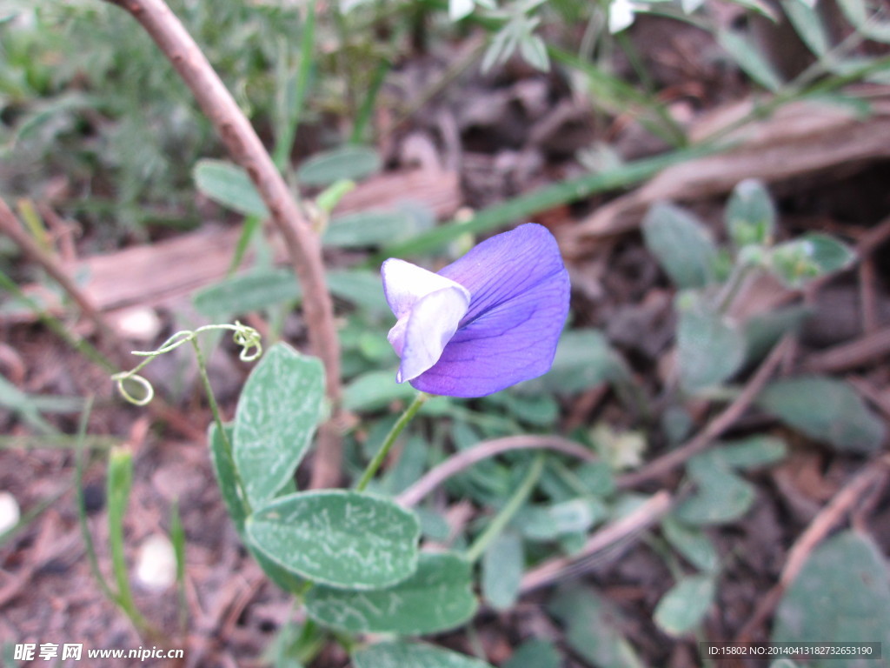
Query: What width must the gripper clear to close on the purple flower in inches?
Result: 1.0 inches
Query: I need the width of the small white pebble at pixel [156, 563]. I need it in inches.
Result: 0.3 inches
Query: Along its longest axis, how long is the green stem at pixel [220, 422] in inches?
Result: 1.0 inches
Query: The green stem at pixel [220, 422] and the small white pebble at pixel [156, 563]: which is further from the camera?
Result: The small white pebble
Query: I'd like to know the width of the green leaf at pixel [339, 538]. I need it in inches.
Result: 0.6 inches
Query: Determine the length of the small white pebble at pixel [156, 563]. I need it in inches.
Result: 0.5 inches
Query: Which one is closer up, the brown bare branch at pixel [712, 425] or the purple flower?
Result: The purple flower
Query: Do you think the dry twig at pixel [485, 453] or the green leaf at pixel [339, 538] is closer to the camera?
Result: The green leaf
